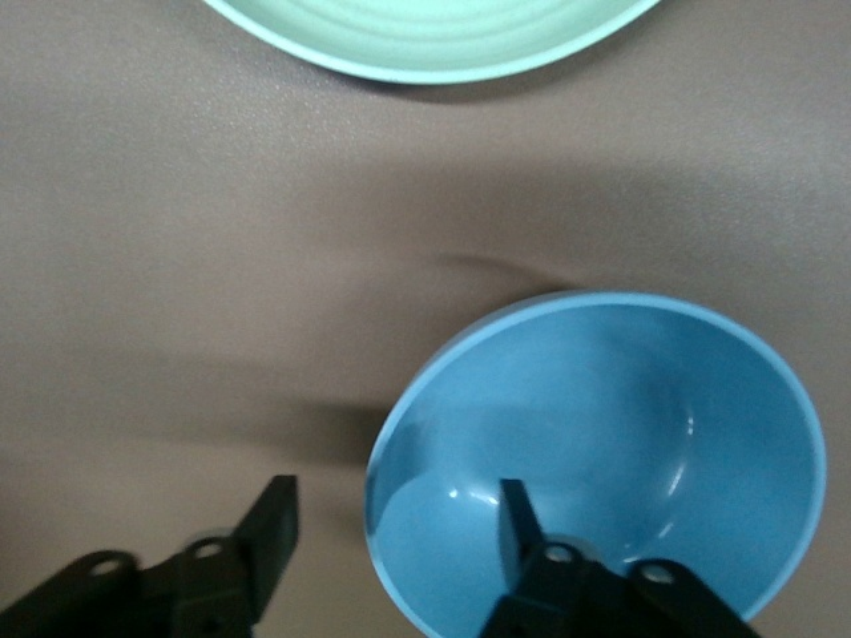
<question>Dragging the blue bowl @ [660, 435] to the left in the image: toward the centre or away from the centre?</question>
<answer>toward the centre</answer>
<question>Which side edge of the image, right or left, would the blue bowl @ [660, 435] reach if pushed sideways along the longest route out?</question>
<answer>left</answer>
